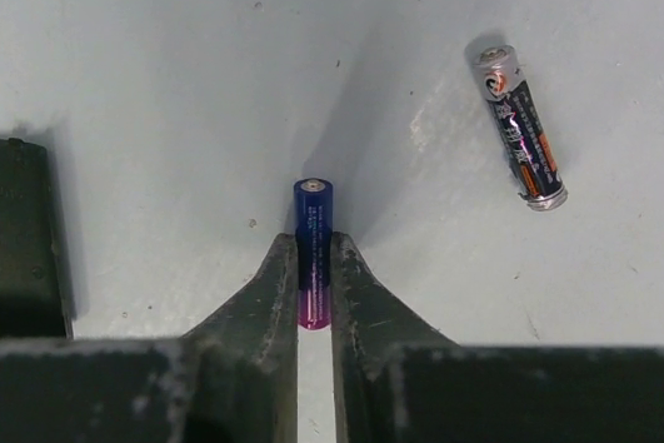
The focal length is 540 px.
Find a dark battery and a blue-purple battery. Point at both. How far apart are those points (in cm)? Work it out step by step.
Dark battery: at (519, 125), depth ≈ 12.7 cm
Blue-purple battery: at (314, 209), depth ≈ 13.9 cm
Offset across the image ≈ 5.3 cm
Depth offset = 13.9 - 12.7 = 1.2 cm
Total distance = √(offset across the image² + depth offset²) = √(5.3² + 1.2²) = 5.4 cm
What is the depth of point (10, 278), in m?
0.154
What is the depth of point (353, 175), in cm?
14.1
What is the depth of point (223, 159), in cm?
14.1
